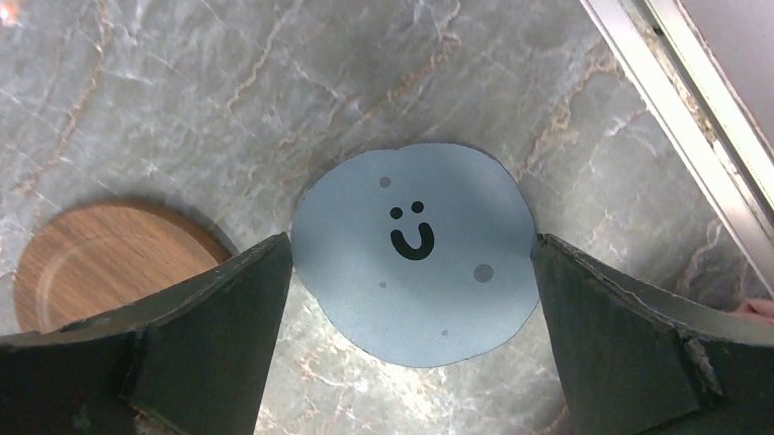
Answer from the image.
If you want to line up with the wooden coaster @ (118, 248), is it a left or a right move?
Left.
